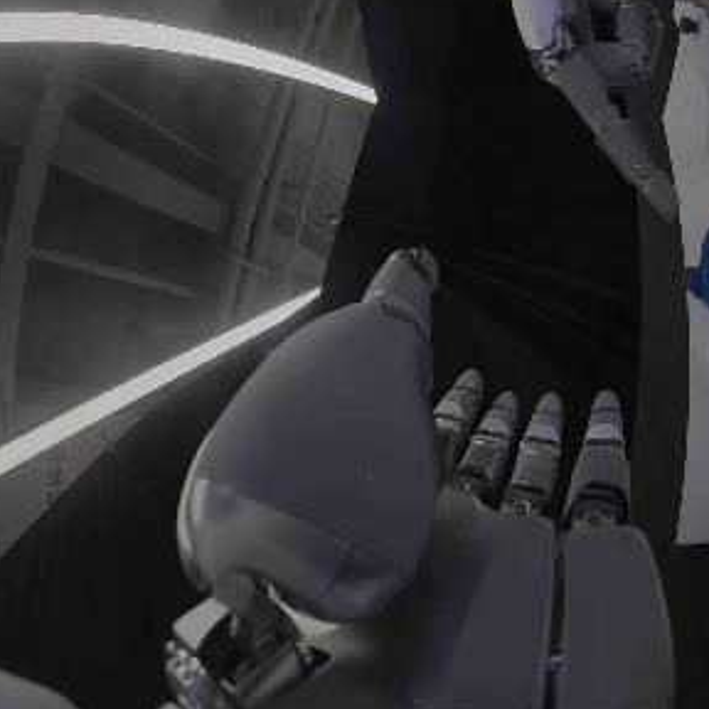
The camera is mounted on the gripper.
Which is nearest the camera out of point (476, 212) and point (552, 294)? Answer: point (552, 294)
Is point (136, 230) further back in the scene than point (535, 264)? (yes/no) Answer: yes
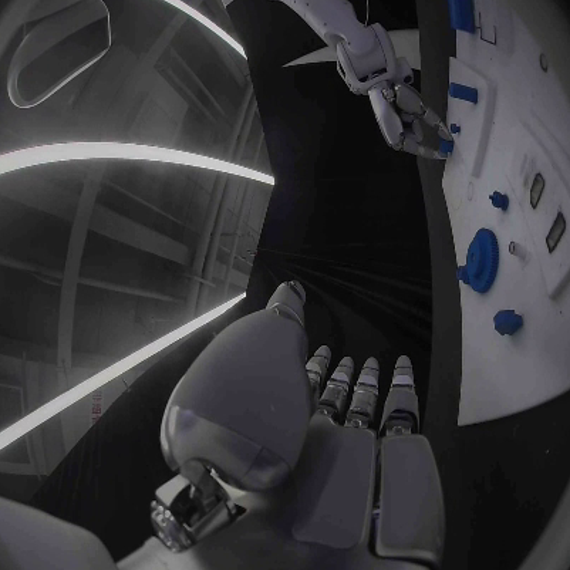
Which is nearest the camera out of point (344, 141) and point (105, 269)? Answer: point (344, 141)
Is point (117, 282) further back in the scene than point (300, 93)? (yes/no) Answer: yes
